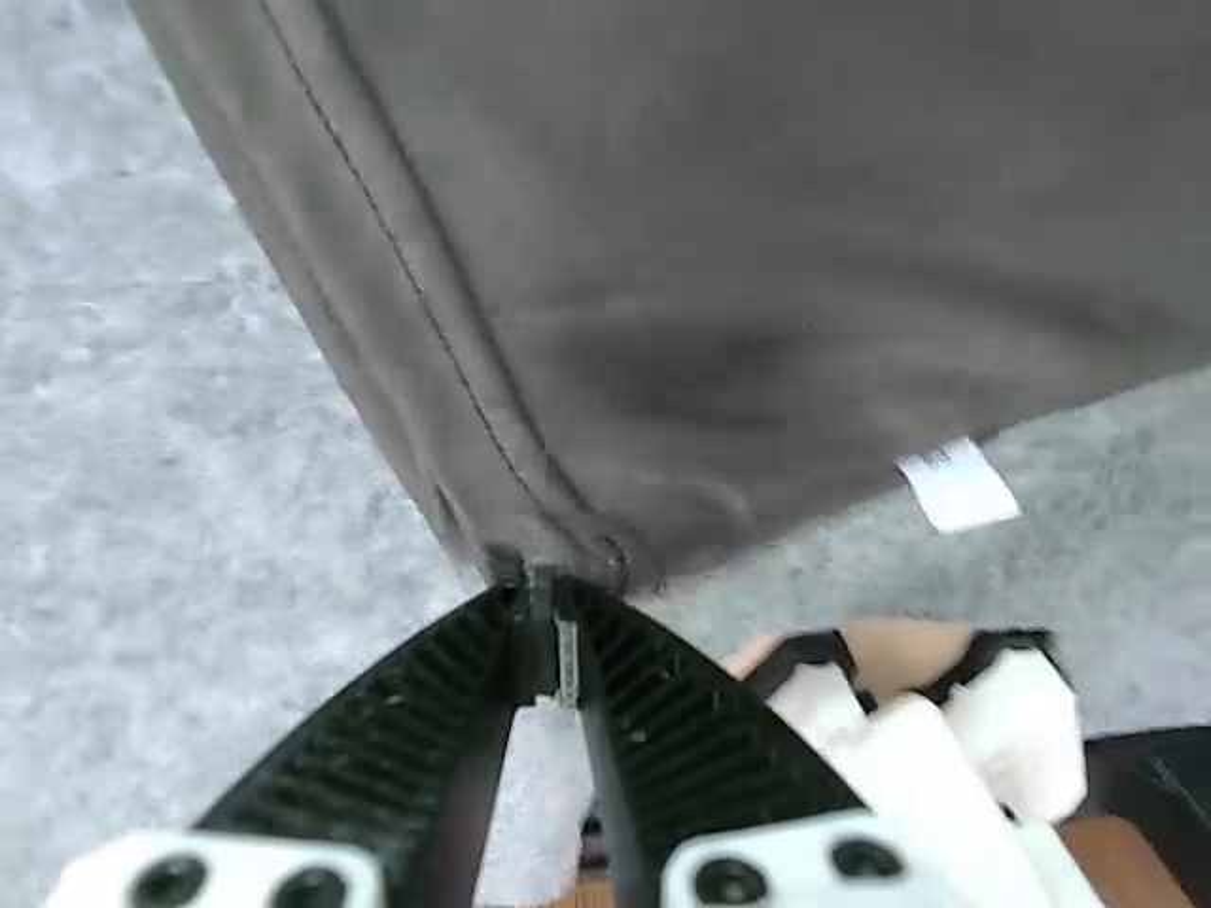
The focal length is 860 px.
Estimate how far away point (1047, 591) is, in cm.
20.0
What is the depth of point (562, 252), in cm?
12.7
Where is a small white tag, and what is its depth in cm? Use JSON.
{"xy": [956, 483], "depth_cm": 16.8}
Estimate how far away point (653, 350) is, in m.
0.139
